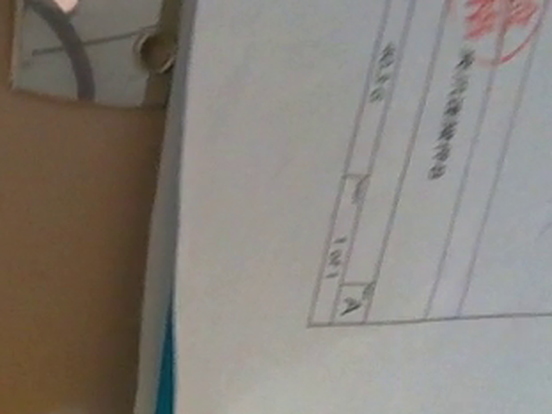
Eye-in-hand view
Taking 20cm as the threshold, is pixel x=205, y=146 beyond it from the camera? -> No
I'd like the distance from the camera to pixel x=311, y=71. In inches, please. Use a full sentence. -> Measured from the camera, pixel x=311, y=71 is 4.1in away.
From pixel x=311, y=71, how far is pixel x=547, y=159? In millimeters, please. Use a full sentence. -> The 3D distance between pixel x=311, y=71 and pixel x=547, y=159 comes to 57mm.
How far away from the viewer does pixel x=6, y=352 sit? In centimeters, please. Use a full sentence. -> Pixel x=6, y=352 has a depth from the camera of 9.1cm.
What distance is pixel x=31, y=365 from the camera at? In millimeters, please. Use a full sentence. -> Looking through the camera, pixel x=31, y=365 is about 93mm away.
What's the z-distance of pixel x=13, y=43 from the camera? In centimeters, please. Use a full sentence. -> The depth of pixel x=13, y=43 is 8.1cm.
